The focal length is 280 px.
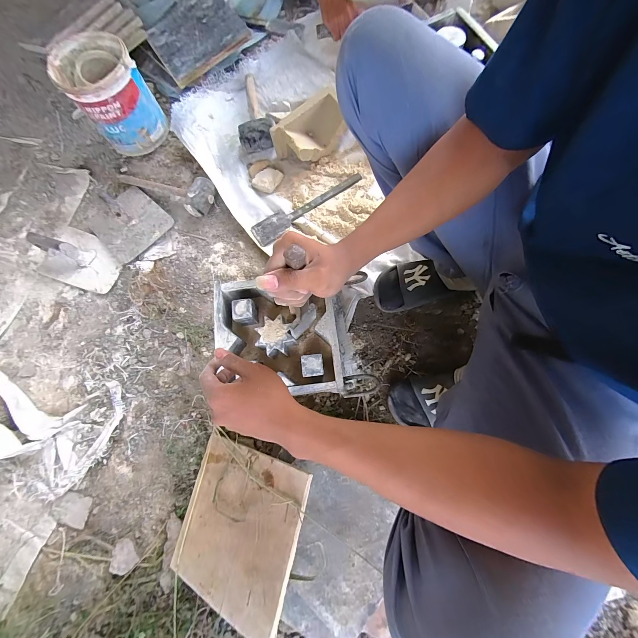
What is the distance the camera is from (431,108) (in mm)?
374

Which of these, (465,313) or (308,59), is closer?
(465,313)

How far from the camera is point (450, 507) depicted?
0.226m

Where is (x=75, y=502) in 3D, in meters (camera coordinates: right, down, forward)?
(-0.502, 0.379, 0.577)

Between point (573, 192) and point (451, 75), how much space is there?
0.240 metres

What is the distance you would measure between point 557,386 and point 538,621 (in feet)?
0.721

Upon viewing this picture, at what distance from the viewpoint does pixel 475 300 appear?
63.5cm

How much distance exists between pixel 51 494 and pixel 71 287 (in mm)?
467

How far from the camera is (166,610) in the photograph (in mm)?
523

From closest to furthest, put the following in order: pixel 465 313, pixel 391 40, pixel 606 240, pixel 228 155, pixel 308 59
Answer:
pixel 606 240 → pixel 391 40 → pixel 465 313 → pixel 228 155 → pixel 308 59

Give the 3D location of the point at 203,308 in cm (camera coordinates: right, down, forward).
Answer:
(-28.0, -2.6, 68.1)

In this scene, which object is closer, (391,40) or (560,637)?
(560,637)

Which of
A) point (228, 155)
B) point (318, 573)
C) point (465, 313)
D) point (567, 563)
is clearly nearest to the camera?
point (567, 563)

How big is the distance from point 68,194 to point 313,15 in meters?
0.960

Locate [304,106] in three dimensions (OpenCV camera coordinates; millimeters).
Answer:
(-36, -540, 712)

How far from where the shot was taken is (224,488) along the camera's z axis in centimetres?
53.2

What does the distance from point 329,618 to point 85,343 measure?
0.751 m

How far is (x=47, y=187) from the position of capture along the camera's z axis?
0.787 metres

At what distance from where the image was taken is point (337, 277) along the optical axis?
0.303 m

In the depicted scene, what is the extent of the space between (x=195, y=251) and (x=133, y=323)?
0.228 metres

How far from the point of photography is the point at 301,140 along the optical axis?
2.375ft

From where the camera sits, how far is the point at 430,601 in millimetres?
225

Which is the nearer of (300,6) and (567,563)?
(567,563)
